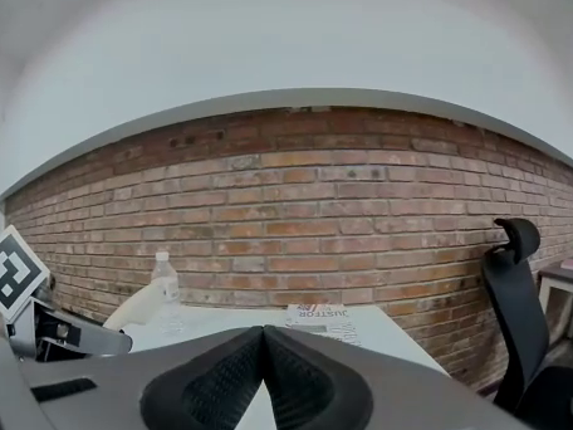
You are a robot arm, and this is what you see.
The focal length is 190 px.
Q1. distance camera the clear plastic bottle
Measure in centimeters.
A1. About 45.3 centimetres from the camera.

